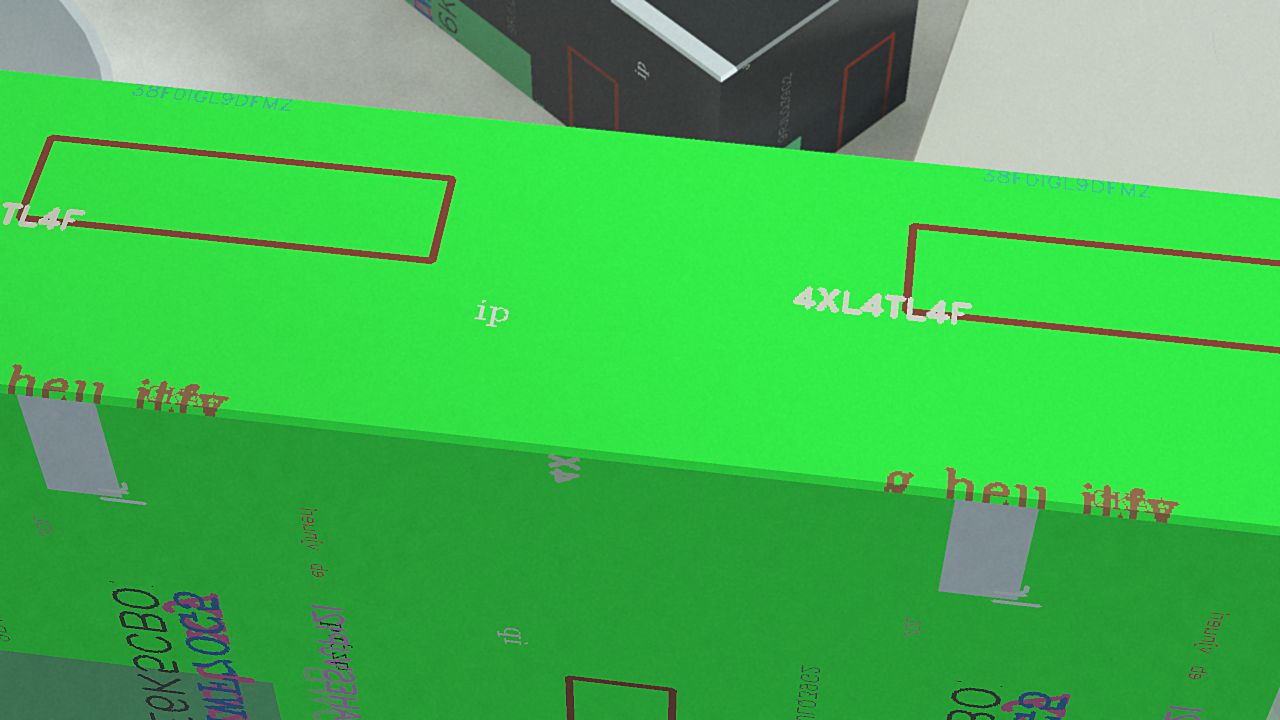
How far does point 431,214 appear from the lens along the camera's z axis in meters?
0.32

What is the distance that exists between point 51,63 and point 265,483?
15.29 inches

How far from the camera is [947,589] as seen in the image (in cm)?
30.6

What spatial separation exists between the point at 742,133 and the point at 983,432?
35.5 cm

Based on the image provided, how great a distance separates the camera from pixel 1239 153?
65.6 cm

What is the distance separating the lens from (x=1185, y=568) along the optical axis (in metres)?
0.30

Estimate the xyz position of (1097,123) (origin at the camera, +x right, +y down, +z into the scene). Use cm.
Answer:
(12.7, -6.5, 66.3)

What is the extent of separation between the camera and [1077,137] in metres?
0.66

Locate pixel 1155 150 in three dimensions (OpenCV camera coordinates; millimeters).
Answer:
(141, -57, 657)

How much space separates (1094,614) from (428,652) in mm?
93

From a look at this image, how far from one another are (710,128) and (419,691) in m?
0.32

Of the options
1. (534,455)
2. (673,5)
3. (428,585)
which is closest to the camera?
(534,455)

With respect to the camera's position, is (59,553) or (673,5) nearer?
(59,553)

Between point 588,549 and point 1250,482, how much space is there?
84mm

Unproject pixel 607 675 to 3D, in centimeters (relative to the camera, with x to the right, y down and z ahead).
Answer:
(-0.5, 4.4, 33.5)

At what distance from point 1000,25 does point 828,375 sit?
405 millimetres

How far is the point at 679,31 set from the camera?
0.63 metres

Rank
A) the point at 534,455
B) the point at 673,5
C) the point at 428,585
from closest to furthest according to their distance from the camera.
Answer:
1. the point at 534,455
2. the point at 428,585
3. the point at 673,5

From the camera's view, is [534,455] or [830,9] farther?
[830,9]

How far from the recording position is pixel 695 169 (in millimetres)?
323

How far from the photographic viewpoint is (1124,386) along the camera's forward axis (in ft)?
0.99

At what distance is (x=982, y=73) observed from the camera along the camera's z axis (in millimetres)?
675
